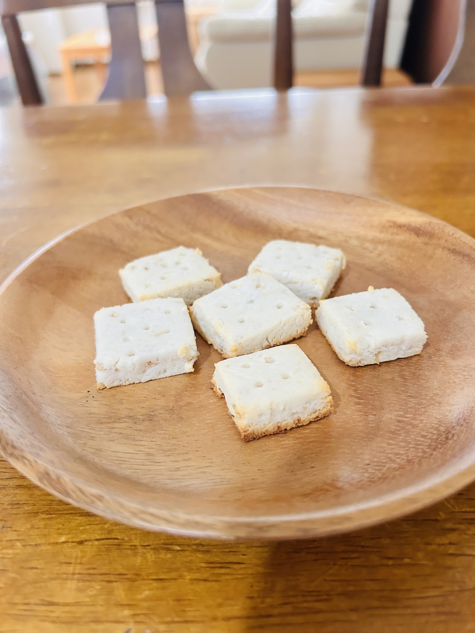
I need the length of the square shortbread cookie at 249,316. approximately 0.046m
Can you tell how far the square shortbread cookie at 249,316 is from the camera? approximately 0.266m
